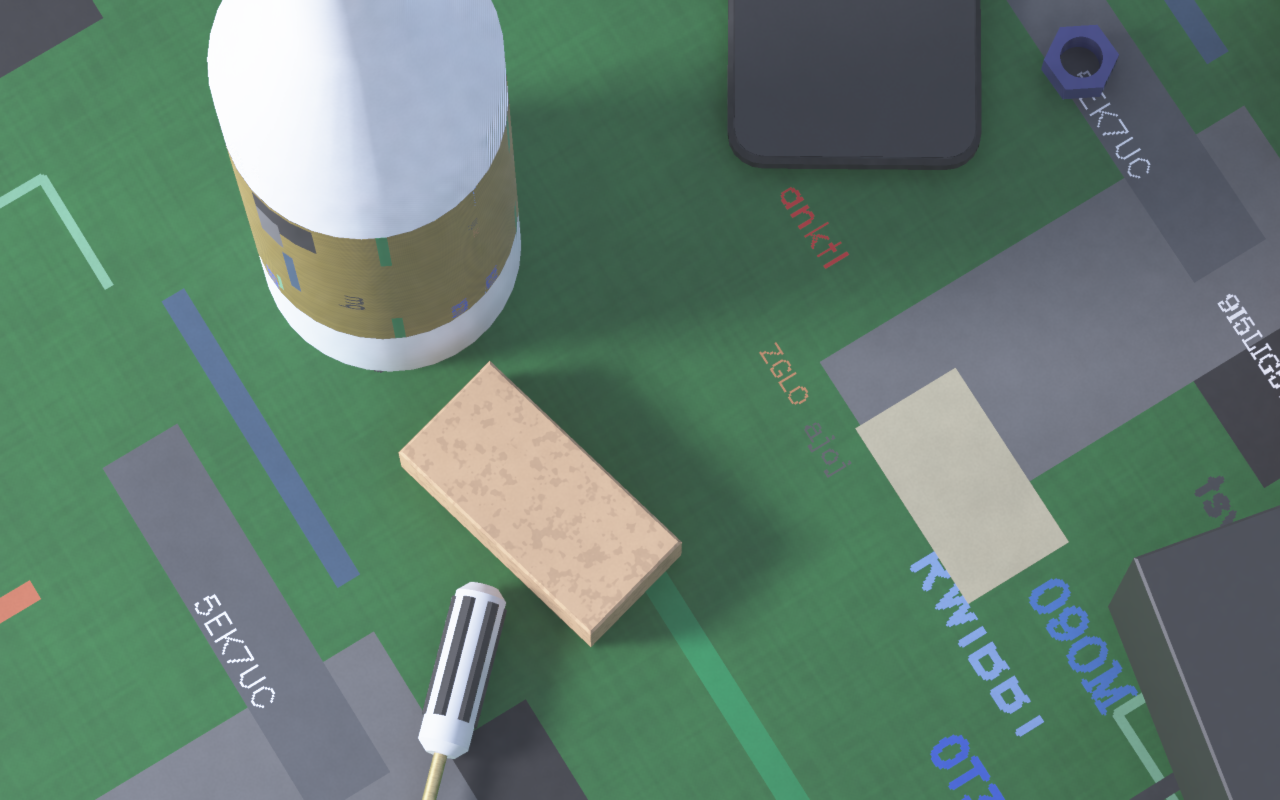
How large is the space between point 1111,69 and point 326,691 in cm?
29.3

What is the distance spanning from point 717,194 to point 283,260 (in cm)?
15.9

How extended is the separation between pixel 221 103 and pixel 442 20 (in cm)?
6.6

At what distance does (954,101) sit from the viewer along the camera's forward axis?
141.3 centimetres

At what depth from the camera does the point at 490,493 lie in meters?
1.37

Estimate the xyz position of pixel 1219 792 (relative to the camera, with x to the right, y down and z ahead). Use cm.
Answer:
(15.8, 10.7, 131.2)

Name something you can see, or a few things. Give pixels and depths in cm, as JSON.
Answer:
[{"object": "box", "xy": [540, 503], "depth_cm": 137.3}, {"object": "nut", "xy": [1087, 41], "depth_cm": 141.9}]

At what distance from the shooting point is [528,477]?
1375 mm

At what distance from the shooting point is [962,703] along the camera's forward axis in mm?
1381

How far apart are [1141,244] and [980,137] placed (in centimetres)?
5.7

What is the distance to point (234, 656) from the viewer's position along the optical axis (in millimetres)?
1384

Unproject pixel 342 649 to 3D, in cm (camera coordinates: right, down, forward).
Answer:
(-8.6, 7.2, 138.4)

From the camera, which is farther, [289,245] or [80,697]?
[80,697]

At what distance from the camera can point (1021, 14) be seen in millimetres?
1428

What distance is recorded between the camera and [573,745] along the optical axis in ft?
4.52

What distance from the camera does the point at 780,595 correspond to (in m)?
1.39

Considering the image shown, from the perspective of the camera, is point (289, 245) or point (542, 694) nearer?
point (289, 245)
